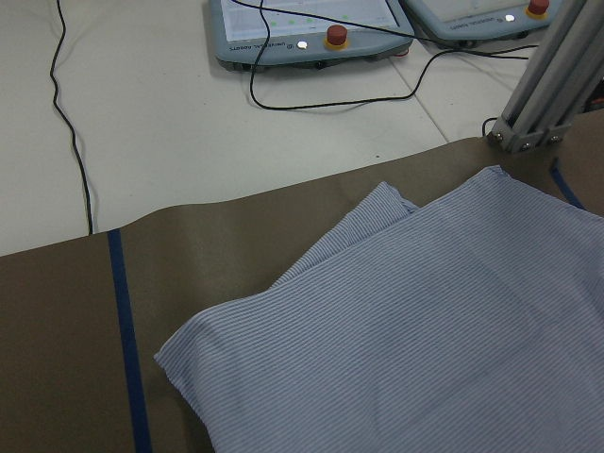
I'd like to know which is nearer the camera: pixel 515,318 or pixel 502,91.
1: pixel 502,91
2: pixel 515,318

2

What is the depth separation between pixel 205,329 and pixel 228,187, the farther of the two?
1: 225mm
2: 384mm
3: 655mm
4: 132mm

1

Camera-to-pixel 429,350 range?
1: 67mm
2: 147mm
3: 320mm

3

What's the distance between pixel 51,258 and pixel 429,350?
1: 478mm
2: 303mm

2

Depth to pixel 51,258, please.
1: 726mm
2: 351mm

2

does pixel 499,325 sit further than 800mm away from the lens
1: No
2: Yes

1

